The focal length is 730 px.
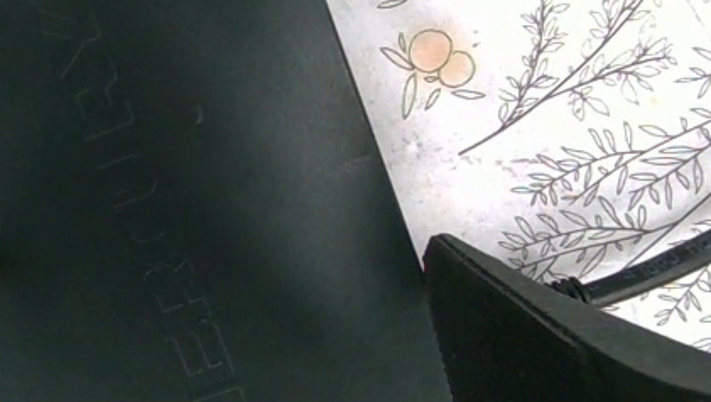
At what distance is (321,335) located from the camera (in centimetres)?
15.5

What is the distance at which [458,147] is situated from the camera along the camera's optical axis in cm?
17.8

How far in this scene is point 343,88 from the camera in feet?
0.480

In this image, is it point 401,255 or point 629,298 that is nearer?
point 401,255

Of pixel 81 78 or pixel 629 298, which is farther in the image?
pixel 629 298

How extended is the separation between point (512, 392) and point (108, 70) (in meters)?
0.093

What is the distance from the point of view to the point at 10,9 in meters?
0.133

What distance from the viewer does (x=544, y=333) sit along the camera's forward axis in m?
0.102

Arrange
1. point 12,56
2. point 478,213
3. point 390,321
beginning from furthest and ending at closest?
point 478,213 > point 390,321 > point 12,56

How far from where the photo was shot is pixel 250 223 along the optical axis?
0.488ft

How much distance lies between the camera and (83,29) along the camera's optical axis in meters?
0.136

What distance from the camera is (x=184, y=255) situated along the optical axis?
0.485 ft

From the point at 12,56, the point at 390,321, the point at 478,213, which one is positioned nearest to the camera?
the point at 12,56

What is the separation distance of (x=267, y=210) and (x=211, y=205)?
1.1 centimetres

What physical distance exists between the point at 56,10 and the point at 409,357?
102mm

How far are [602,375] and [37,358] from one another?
11.2 cm

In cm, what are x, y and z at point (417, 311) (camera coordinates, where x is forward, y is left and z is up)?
(15.7, -1.2, -2.3)

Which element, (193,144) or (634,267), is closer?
(193,144)

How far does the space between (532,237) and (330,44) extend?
7.3 centimetres

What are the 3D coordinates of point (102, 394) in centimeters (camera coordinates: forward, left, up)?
(15.1, 5.4, -4.2)

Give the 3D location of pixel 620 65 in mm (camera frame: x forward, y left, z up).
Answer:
(179, -60, 32)

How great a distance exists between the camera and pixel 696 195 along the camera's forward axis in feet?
0.617

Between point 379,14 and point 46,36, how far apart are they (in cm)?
7.5
